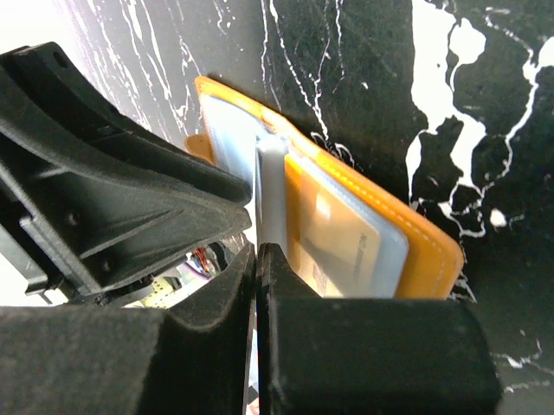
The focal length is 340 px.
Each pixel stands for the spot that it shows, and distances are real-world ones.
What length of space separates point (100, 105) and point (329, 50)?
0.119 m

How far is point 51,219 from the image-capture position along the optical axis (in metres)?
0.138

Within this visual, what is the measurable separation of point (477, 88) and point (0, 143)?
0.492 ft

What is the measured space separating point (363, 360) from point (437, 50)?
0.075 metres

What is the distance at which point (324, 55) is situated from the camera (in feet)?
0.351

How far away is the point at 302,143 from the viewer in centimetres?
13.0

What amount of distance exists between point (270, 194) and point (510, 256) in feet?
0.292

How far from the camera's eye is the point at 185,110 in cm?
23.1

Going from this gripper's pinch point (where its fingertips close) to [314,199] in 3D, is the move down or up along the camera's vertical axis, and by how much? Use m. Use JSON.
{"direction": "up", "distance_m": 0.021}

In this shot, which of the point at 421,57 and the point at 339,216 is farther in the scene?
the point at 339,216

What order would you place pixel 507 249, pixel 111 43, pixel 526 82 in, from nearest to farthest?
pixel 526 82
pixel 507 249
pixel 111 43

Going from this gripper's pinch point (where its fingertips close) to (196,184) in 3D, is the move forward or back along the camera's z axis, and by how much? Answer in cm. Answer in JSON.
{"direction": "forward", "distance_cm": 3.2}

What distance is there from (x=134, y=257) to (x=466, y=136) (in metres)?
0.154

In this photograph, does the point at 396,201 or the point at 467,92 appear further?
the point at 396,201

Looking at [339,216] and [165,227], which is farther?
[165,227]

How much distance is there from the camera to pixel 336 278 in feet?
0.450

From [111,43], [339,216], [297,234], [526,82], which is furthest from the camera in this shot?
[111,43]

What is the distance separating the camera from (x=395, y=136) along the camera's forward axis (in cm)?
10.0

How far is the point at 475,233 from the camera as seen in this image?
93mm

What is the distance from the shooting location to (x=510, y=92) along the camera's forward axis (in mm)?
70

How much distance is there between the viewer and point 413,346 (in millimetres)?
32

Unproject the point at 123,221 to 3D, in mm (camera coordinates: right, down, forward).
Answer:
(-72, 5, 158)

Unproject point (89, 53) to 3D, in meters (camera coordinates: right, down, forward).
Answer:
(-0.222, -0.187, 0.398)

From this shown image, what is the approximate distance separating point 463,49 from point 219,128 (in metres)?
0.129

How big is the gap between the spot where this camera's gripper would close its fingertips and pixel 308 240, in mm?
22

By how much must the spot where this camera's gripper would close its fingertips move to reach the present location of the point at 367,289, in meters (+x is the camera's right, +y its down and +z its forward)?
(0.039, 0.010, -0.033)

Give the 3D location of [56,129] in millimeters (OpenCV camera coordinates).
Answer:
(-86, -32, 131)
